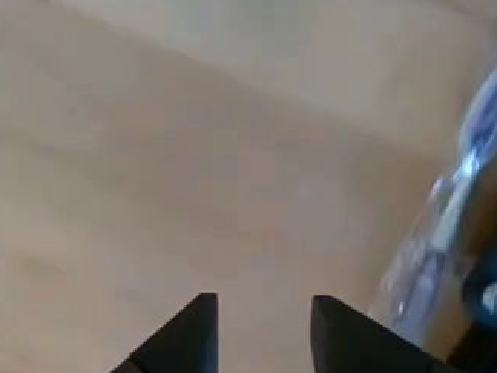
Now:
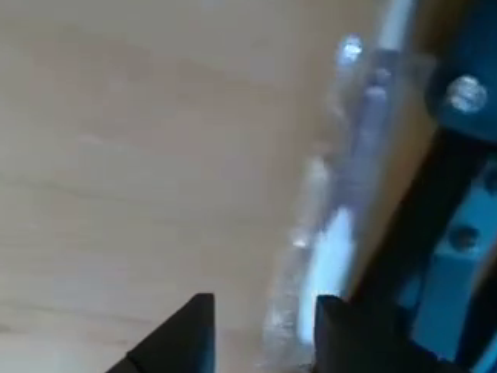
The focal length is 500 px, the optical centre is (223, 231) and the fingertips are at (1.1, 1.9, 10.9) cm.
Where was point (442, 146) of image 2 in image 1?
[476, 332]
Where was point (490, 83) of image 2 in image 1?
out of view
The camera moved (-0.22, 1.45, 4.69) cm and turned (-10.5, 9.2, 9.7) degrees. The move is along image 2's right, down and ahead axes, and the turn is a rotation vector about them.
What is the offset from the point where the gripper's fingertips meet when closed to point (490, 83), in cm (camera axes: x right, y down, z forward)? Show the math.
Match in image 1: out of view, so can't triangulate
Estimated depth ≈ 13.5 cm
Right of the camera = (x - centre x) × depth / focal length = (490 - 223) × 13.5 / 500 = 7.2 cm
Down from the camera = (y - centre y) × depth / focal length = (83 - 231) × 13.5 / 500 = -4.0 cm
Offset = (right, down, depth) - fingertips = (7.2, -4.0, 13.5) - (1.1, 1.9, 10.9) = (6.1, -5.9, 2.6) cm
Between the fingers? no
